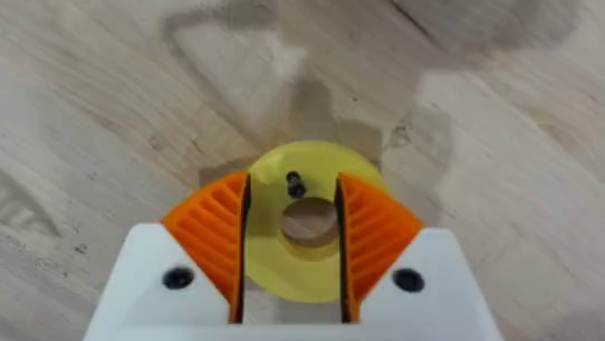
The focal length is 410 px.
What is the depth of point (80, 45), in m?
0.21
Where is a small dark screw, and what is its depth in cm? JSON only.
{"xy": [295, 185], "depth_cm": 20.7}
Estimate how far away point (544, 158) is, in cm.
21.8
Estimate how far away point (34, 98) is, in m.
0.22
